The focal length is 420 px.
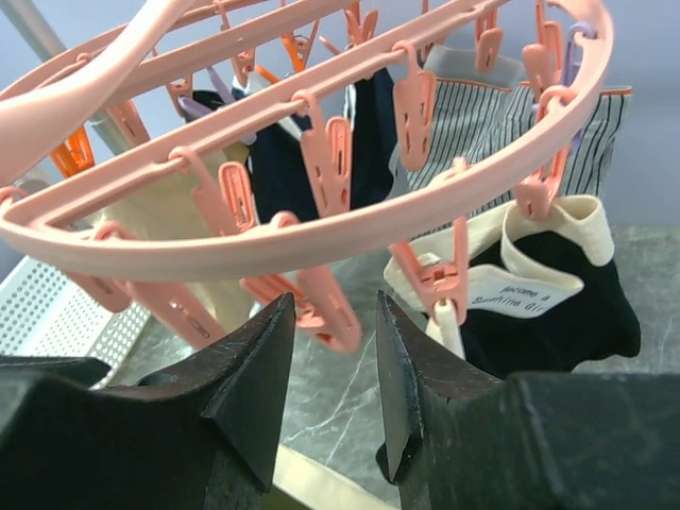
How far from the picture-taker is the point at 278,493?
43.4 centimetres

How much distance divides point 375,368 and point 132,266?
405 millimetres

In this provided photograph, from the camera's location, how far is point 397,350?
0.094m

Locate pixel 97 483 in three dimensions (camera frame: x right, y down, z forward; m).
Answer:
(-0.025, 0.023, 0.042)

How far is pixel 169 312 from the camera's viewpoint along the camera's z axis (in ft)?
0.533

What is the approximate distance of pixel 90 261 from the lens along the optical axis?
0.137m

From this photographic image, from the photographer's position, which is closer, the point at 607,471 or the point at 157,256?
the point at 607,471

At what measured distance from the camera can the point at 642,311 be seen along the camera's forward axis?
1.537 ft

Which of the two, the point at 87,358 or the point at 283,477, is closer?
the point at 87,358

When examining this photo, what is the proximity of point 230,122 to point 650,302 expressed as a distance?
0.511m

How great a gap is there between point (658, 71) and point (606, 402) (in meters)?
0.493

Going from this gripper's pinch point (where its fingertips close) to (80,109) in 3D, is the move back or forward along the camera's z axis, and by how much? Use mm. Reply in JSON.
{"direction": "forward", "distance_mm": 33}

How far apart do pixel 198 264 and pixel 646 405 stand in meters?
0.117

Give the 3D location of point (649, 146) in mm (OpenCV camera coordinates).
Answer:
(335, -119, 458)

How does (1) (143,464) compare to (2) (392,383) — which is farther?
(2) (392,383)

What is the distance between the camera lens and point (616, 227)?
1.805 feet

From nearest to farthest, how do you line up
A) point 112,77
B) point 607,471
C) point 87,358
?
point 607,471 → point 112,77 → point 87,358

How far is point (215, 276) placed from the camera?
129 mm

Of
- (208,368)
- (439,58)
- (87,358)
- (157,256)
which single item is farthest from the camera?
(439,58)

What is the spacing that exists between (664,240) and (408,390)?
0.597 m

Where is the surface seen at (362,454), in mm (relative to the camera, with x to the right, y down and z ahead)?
(16, 214, 441)

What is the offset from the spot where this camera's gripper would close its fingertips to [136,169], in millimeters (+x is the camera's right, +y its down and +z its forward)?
(-77, -51, 13)

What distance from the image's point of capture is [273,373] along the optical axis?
0.111m

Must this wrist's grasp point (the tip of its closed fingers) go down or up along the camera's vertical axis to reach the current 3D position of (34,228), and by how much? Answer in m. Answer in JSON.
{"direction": "up", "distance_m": 0.027}

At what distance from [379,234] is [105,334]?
528mm

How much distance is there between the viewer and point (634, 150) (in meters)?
0.467

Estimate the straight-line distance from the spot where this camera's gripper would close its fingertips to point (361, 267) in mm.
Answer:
456
